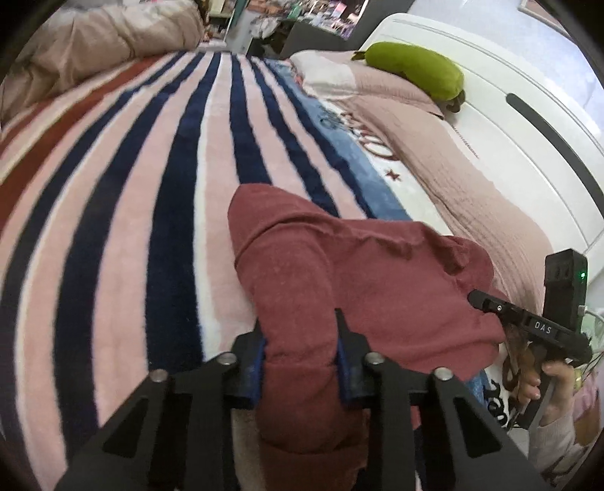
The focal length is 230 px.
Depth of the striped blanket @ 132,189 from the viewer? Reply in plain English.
As far as I can tell, the striped blanket @ 132,189 is 6.0 inches from the camera.

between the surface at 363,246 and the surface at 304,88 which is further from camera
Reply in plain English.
Comparing how far the surface at 363,246 and the surface at 304,88 are from the camera, the farther is the surface at 304,88.

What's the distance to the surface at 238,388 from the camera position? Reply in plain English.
The distance from the camera to the surface at 238,388 is 2.6 inches.

